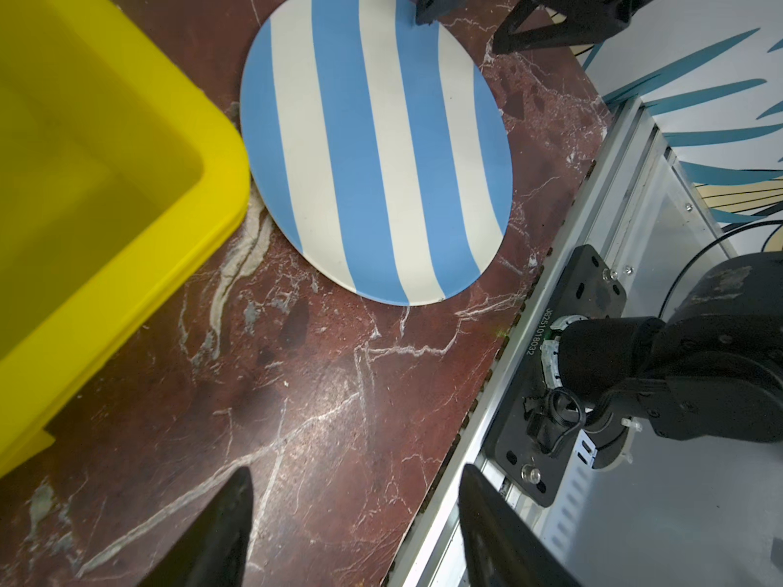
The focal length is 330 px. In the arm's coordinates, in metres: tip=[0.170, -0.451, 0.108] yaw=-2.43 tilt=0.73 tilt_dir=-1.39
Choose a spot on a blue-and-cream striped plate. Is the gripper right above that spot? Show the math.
Blue-and-cream striped plate: at (374, 133)
Where the gripper would land: (279, 416)
Offset right in the picture ≈ 0.056 m
Offset up in the picture ≈ 0.167 m
Picture right, in the arm's axes = (cos(yaw), sin(yaw)) = (cos(-2.43), sin(-2.43)) = (-0.757, -0.653)
Picture up, in the arm's axes = (-sin(yaw), cos(yaw)) = (0.653, -0.757)
Move = offset right · picture right + offset up · picture up = 0.056 · (-0.757, -0.653) + 0.167 · (0.653, -0.757) = (0.067, -0.163) m
Goal = tip + move = (0.170, -0.451) + (0.067, -0.163) = (0.237, -0.614) m
Distance to move = √(0.067² + (-0.163)²) = 0.176 m
Lined up (within 0.02 m)? 0.176 ≥ 0.02, so no
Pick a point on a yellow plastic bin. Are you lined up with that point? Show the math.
Yellow plastic bin: at (67, 168)
Where the gripper would land: (279, 416)
Offset right in the picture ≈ -0.100 m
Offset up in the picture ≈ 0.110 m
Picture right, in the arm's axes = (cos(yaw), sin(yaw)) = (cos(-2.43), sin(-2.43)) = (-0.757, -0.653)
Picture up, in the arm's axes = (-sin(yaw), cos(yaw)) = (0.653, -0.757)
Move = offset right · picture right + offset up · picture up = -0.100 · (-0.757, -0.653) + 0.110 · (0.653, -0.757) = (0.148, -0.018) m
Goal = tip + move = (0.170, -0.451) + (0.148, -0.018) = (0.318, -0.469) m
Distance to move = √(0.148² + (-0.018)²) = 0.149 m
Lined up (within 0.02 m)? 0.149 ≥ 0.02, so no
